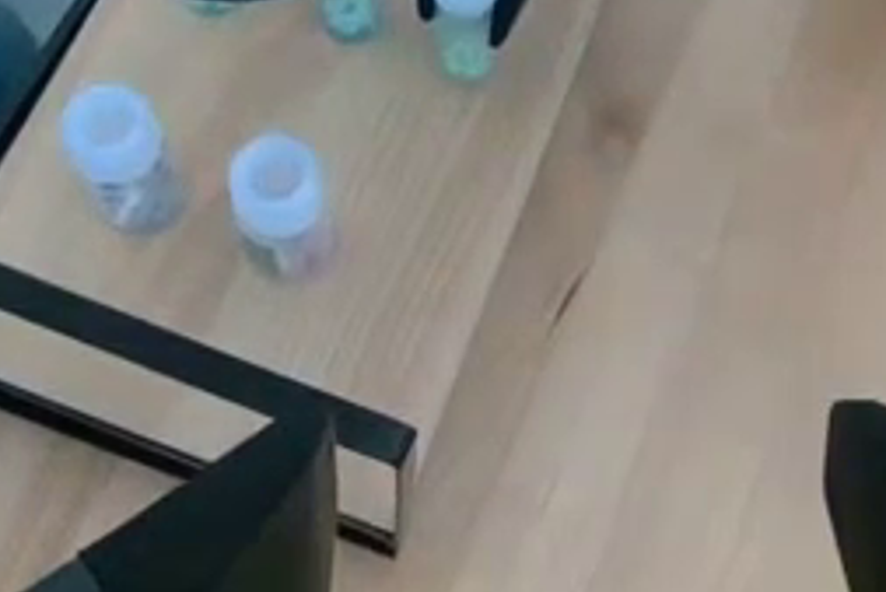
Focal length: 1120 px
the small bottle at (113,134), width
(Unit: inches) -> ~1.1 inches
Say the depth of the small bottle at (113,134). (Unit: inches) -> ~15.3 inches
